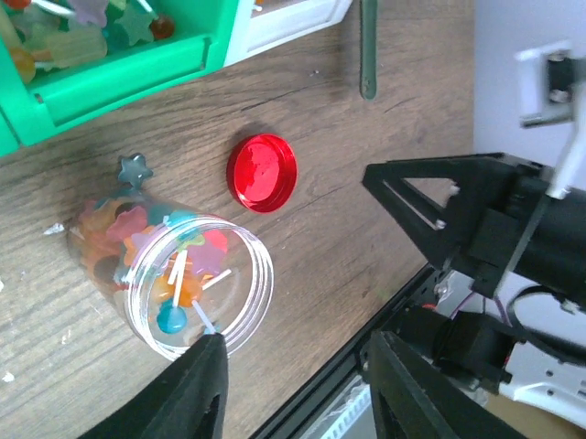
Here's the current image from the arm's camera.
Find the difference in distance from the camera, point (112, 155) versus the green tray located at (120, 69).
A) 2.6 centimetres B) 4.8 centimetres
B
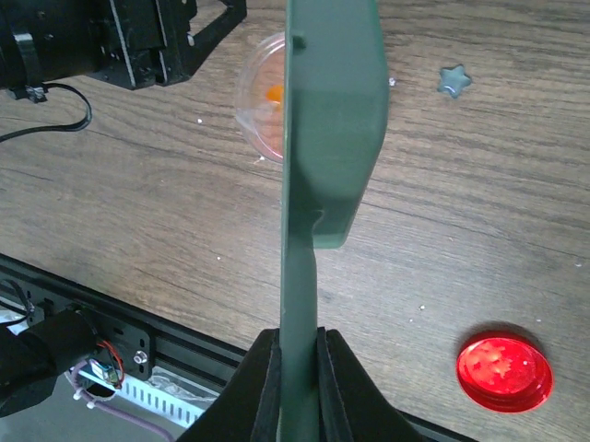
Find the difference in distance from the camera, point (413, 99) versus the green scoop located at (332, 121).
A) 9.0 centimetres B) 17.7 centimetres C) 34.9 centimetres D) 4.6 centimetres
B
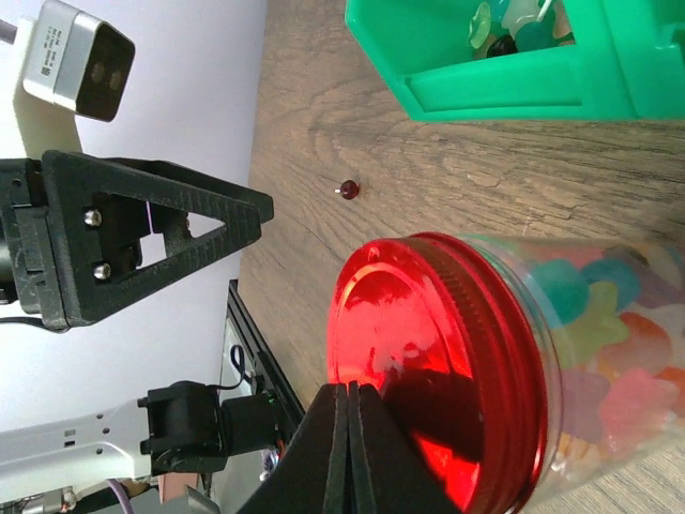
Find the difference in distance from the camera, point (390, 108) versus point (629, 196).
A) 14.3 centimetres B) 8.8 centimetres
A
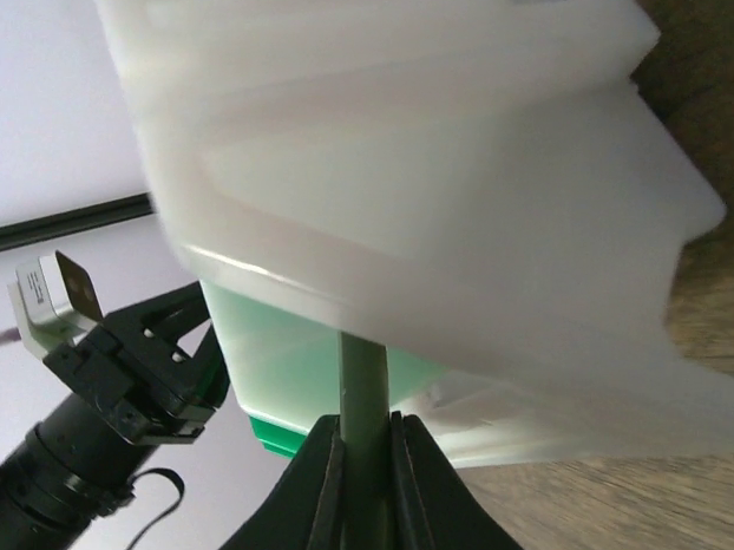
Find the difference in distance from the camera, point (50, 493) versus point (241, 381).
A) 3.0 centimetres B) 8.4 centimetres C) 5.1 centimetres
B
